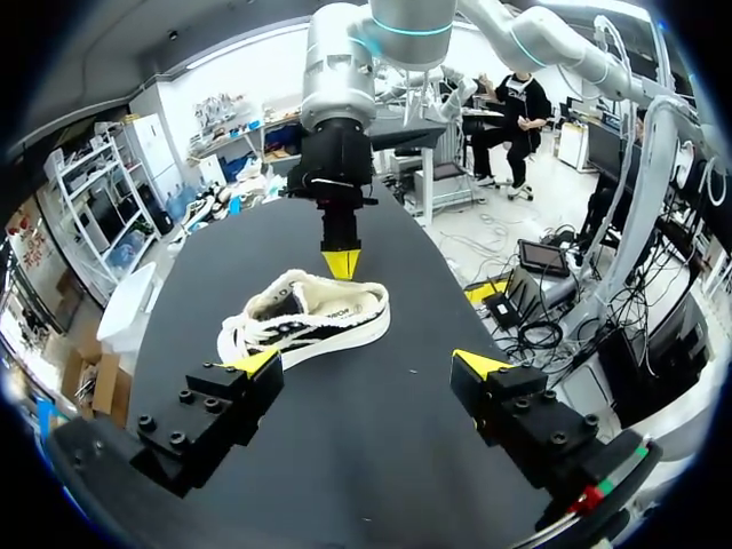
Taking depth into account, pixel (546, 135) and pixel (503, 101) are 318 centimetres apart.
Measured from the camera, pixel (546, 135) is 330 centimetres away.
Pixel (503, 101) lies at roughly 151 centimetres from the camera.
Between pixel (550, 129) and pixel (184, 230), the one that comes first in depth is pixel (184, 230).
